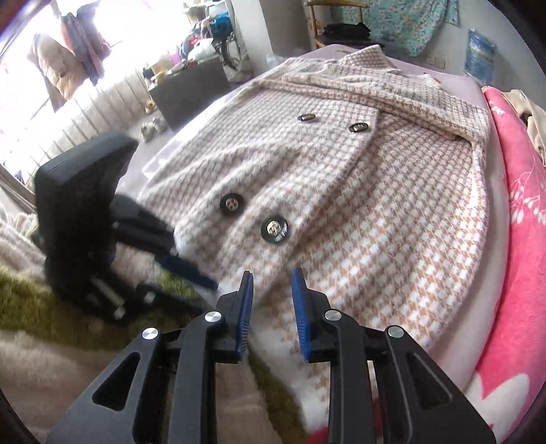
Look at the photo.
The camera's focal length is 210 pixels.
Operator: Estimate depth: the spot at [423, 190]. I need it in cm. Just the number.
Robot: 19.5
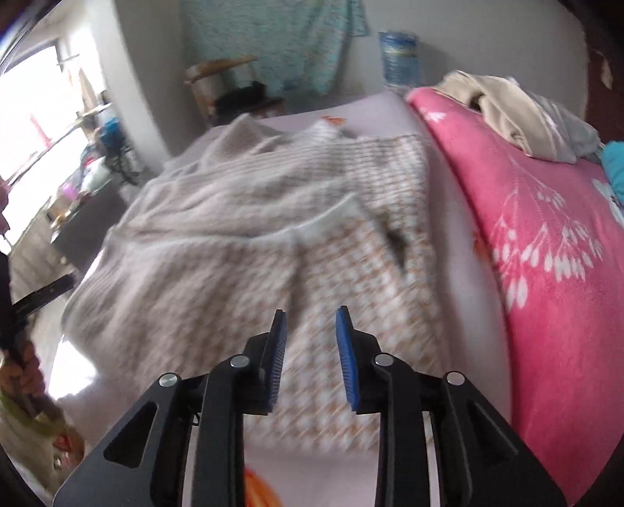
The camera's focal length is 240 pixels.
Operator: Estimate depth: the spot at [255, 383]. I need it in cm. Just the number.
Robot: 7.0
